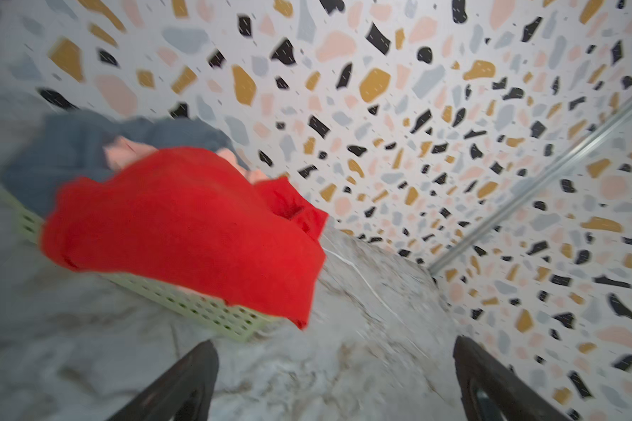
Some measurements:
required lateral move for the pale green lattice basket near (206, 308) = left
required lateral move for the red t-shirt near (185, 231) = left
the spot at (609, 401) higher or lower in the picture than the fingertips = lower
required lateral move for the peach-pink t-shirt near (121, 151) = left
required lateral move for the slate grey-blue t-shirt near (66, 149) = left
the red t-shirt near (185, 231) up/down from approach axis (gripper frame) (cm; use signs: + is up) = -2.2
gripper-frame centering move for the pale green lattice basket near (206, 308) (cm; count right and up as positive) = -15.4, -13.5
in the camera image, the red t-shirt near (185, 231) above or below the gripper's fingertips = above
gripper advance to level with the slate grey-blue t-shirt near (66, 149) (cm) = 18.3
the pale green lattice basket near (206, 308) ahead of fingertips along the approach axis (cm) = 15.2
